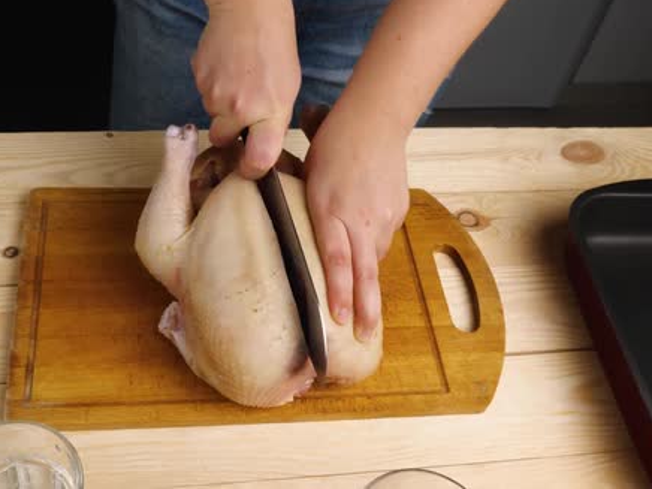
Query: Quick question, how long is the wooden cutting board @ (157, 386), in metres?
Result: around 0.394m
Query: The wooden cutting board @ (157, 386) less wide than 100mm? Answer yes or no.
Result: no
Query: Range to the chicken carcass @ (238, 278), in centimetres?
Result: around 85.4cm
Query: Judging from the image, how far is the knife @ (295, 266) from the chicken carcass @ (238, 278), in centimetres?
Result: around 4.4cm
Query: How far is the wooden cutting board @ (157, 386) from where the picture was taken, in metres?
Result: around 0.890m
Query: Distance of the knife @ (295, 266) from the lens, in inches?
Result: around 33.7in
